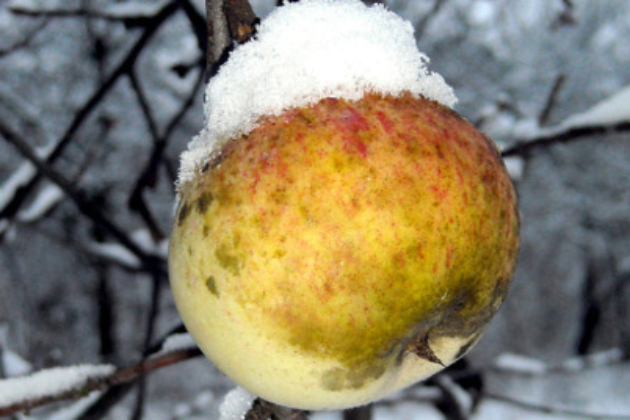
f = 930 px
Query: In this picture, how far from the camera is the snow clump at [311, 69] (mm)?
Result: 183
